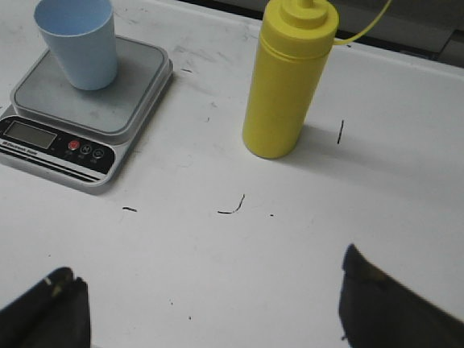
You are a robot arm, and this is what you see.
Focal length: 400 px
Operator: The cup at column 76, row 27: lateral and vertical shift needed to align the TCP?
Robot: left 14.1 centimetres, then up 7.7 centimetres
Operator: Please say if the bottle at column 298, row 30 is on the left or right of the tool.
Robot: right
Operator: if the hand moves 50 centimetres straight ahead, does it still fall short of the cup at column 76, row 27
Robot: no
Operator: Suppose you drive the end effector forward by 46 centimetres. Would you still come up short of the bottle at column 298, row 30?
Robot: no
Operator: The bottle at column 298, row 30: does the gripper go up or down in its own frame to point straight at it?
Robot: up
